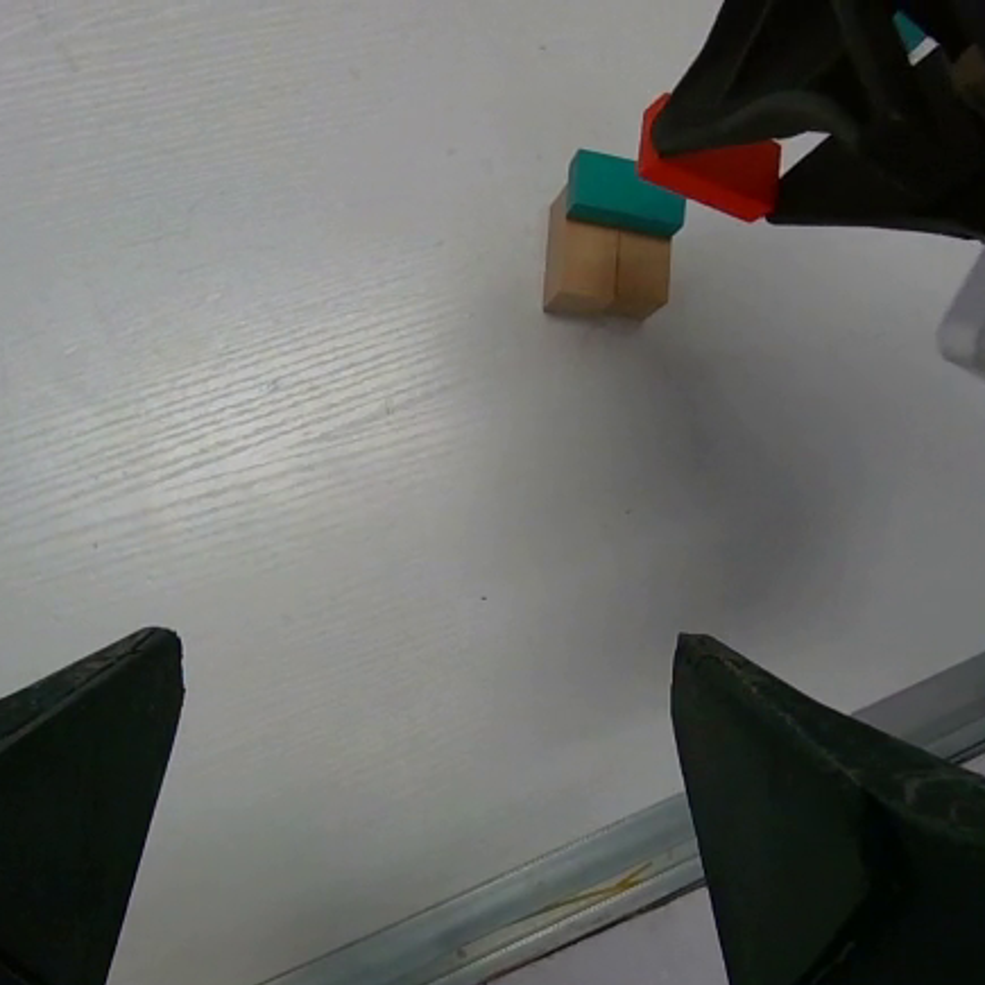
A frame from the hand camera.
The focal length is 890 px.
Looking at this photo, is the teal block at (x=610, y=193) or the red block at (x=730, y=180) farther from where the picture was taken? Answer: the teal block
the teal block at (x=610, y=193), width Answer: 2.8cm
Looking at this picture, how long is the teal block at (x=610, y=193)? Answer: 5.2cm
